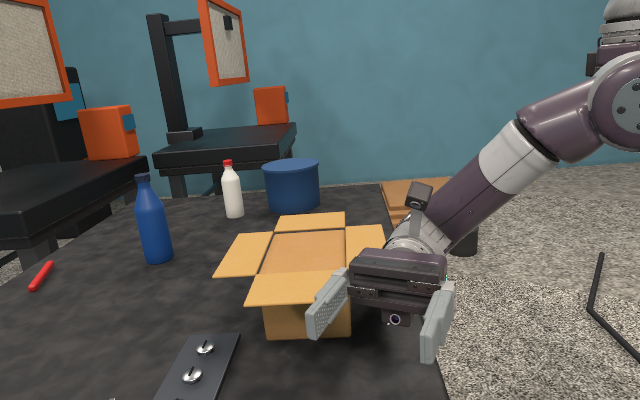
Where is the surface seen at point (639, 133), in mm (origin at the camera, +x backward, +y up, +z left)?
(-383, 60, -290)

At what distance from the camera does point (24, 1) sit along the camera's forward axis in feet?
7.738

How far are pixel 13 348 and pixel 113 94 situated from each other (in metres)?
4.537

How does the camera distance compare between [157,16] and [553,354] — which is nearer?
[553,354]

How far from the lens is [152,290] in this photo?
901mm

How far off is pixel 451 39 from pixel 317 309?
4.528 m

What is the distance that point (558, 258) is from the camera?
2.666m

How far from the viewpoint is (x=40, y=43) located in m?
2.492

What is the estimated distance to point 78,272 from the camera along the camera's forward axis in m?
1.026

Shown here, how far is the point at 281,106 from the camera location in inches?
152.19

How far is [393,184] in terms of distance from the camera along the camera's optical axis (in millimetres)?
3388

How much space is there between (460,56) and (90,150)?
3570 mm

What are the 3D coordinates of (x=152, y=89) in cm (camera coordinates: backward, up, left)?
(-463.7, 121.3, 183.9)

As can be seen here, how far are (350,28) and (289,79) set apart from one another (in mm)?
819

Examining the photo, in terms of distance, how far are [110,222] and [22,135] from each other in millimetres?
2909

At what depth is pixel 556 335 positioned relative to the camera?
6.409ft

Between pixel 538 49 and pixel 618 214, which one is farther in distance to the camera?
pixel 538 49

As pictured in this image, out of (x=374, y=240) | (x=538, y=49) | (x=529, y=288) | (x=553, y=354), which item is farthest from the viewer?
(x=538, y=49)

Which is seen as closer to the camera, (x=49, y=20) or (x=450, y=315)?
(x=450, y=315)

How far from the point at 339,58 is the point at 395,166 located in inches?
52.14

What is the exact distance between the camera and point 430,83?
14.691ft

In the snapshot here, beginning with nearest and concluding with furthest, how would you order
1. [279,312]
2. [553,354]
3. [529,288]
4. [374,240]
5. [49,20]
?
[279,312] < [374,240] < [553,354] < [529,288] < [49,20]

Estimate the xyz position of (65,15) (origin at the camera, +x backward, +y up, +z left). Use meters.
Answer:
(-4.451, 1.945, 2.683)
